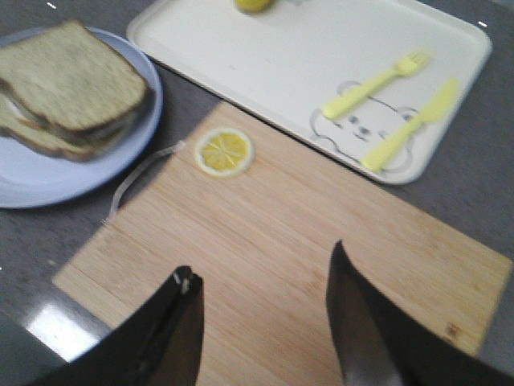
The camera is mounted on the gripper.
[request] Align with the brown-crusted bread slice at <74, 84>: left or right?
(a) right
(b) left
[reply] b
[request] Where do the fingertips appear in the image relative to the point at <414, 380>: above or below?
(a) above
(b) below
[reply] a
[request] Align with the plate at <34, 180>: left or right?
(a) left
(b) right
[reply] a
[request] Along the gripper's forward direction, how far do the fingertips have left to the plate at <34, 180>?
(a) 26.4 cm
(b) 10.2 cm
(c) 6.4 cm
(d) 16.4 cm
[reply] a
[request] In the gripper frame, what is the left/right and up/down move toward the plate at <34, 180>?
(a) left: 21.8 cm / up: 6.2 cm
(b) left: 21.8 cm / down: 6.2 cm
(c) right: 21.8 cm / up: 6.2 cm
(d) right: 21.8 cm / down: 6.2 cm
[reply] b
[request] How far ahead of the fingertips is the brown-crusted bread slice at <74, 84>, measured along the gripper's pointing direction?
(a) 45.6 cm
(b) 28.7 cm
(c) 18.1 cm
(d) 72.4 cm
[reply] b
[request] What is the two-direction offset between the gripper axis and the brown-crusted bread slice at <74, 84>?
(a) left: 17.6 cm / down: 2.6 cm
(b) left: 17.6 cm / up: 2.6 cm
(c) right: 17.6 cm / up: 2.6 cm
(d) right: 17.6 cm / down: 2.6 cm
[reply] b
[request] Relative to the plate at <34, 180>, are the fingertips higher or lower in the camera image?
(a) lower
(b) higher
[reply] a
